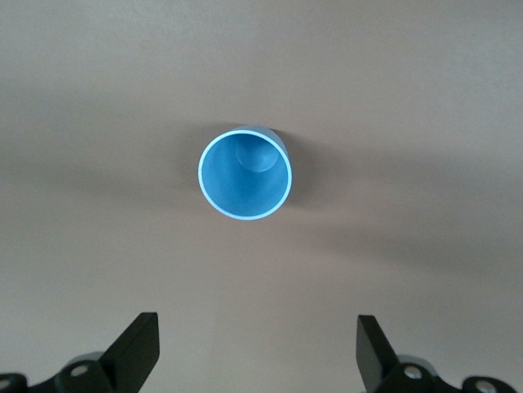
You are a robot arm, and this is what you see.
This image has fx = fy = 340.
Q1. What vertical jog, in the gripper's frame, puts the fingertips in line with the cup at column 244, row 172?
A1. Up by 6.3 cm

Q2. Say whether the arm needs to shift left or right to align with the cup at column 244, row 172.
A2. Left

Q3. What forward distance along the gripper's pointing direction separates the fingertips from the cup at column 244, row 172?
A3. 22.8 cm

